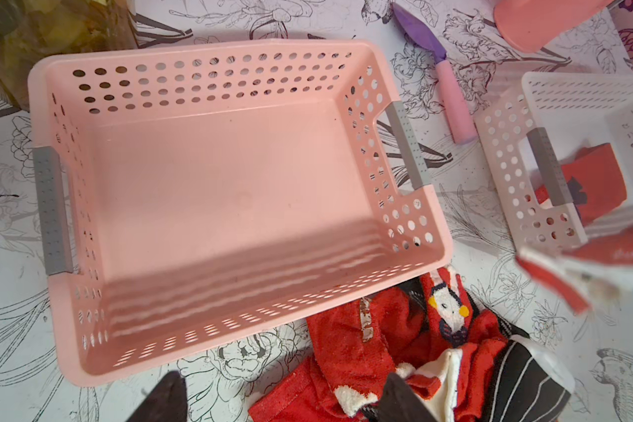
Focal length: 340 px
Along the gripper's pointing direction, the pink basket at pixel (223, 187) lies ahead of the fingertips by 23.5 cm.
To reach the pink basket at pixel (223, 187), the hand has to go left.
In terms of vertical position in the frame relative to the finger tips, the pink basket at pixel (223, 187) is further up.
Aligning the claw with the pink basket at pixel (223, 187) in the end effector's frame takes 6.0 cm to the left and 4.8 cm down.
